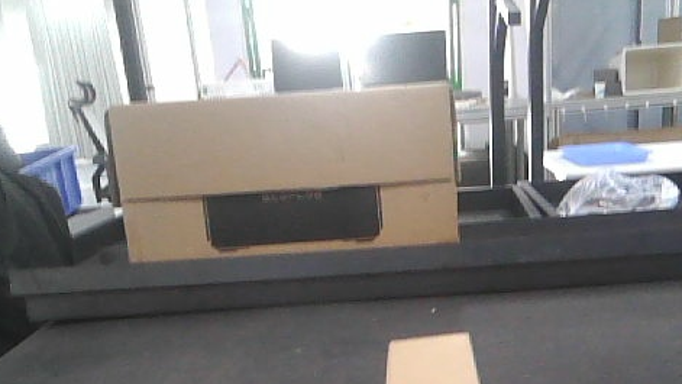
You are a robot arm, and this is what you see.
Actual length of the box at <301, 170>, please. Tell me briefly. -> Approximately 460 mm.
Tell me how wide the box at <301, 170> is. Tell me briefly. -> It's about 211 mm across.
